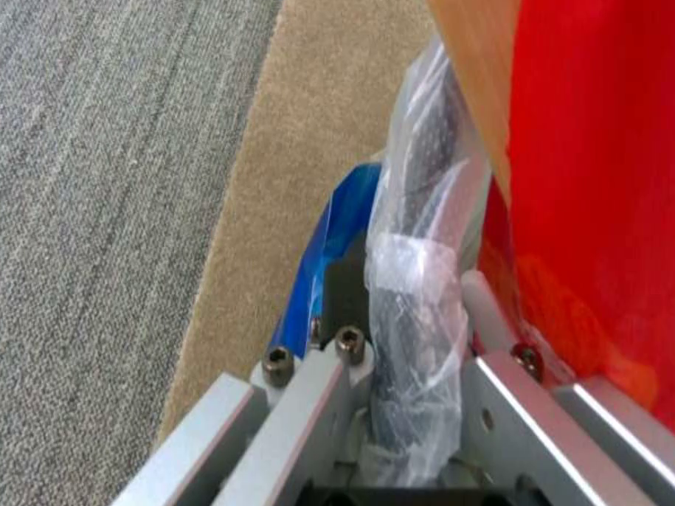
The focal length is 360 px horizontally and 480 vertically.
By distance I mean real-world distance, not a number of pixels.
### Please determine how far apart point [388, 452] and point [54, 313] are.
379 mm

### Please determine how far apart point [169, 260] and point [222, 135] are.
127 mm

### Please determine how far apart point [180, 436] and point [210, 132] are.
398 mm

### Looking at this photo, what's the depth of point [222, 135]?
427 mm

